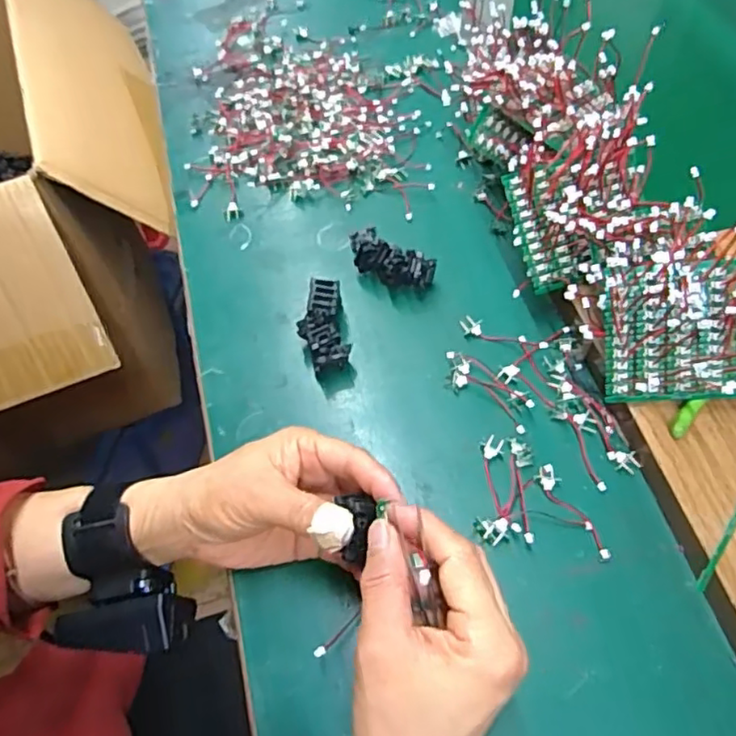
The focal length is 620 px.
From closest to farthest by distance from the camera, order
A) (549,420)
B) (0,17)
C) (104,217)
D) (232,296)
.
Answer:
1. (549,420)
2. (232,296)
3. (104,217)
4. (0,17)

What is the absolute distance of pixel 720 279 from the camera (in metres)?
0.338

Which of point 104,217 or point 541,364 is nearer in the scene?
point 541,364

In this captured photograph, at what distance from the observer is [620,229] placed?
13.97 inches

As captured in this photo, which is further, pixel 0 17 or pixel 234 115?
pixel 0 17

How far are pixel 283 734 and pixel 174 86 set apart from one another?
0.558 metres

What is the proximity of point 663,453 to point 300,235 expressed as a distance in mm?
314

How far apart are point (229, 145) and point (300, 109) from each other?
72mm

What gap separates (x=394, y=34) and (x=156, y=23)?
0.251 m

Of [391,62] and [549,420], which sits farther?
[391,62]

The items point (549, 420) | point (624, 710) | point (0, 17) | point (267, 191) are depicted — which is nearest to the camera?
point (624, 710)

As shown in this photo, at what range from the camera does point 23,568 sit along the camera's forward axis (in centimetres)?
34.5

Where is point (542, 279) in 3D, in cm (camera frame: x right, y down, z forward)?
(11.9, -6.0, 41.3)

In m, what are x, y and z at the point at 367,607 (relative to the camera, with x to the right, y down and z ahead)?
(0.000, 0.100, 0.262)

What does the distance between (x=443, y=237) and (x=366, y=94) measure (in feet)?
0.631

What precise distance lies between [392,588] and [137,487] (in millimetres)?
170

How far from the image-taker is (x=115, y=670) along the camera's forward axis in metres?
0.464

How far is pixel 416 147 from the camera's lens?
0.541 meters

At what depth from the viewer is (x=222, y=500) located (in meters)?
0.324

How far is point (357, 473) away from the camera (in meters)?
0.321

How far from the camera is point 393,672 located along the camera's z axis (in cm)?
24.5

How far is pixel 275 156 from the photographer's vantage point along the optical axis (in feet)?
1.756

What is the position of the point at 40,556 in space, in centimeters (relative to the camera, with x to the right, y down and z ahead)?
(-17.2, 10.0, 34.5)
